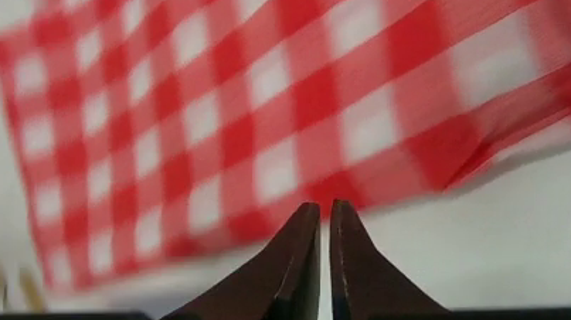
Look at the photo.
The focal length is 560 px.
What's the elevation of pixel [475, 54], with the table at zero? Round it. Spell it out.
Two centimetres
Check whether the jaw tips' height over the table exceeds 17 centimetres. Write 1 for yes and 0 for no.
0
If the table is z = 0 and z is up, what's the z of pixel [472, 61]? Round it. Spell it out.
Two centimetres
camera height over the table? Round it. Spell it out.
Twenty-two centimetres
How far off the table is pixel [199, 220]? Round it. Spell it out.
Two centimetres
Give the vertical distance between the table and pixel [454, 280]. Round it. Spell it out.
Zero centimetres
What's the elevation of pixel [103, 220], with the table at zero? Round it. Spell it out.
Two centimetres
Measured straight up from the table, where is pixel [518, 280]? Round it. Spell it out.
Zero centimetres
